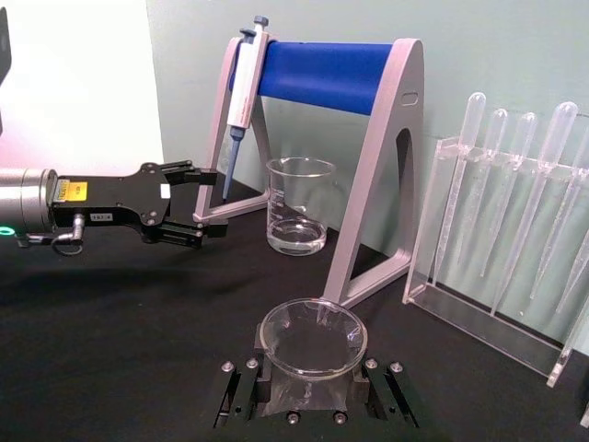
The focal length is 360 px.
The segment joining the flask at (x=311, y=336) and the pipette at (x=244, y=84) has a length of thirty-seven centimetres.
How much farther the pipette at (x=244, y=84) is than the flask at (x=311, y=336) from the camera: twenty-nine centimetres.
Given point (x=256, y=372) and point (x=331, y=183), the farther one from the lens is point (x=331, y=183).
